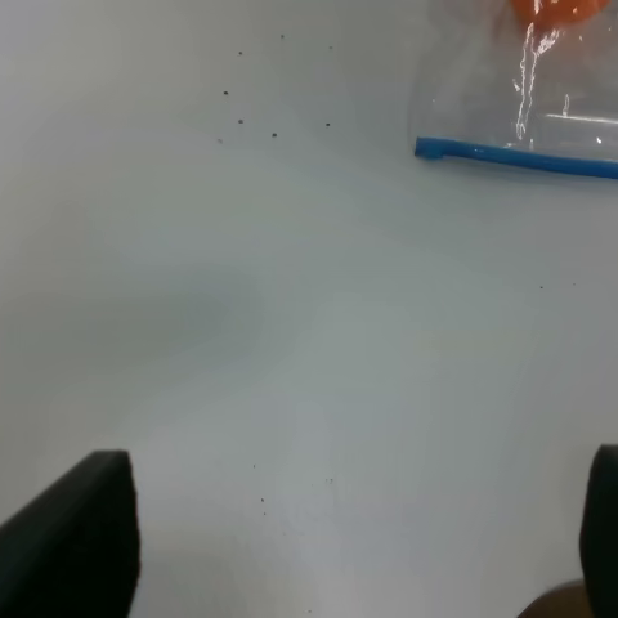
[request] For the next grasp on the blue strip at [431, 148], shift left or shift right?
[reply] right
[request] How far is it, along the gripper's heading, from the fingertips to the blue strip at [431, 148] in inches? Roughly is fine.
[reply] 15
